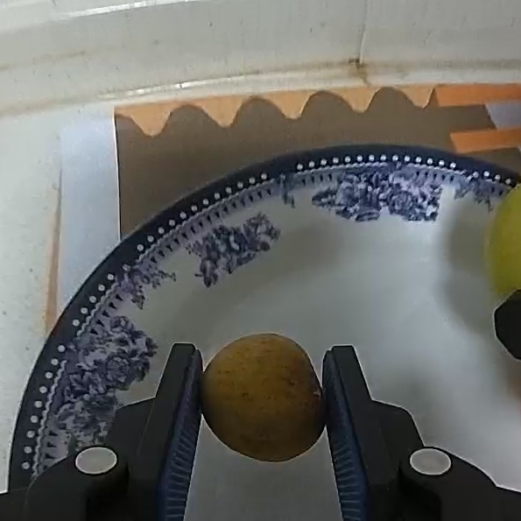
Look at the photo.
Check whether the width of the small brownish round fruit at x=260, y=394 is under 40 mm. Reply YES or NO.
YES
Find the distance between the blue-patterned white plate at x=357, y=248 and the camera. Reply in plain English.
Roughly 172 mm.
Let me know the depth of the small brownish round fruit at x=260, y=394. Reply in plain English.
I'd say 102 mm.
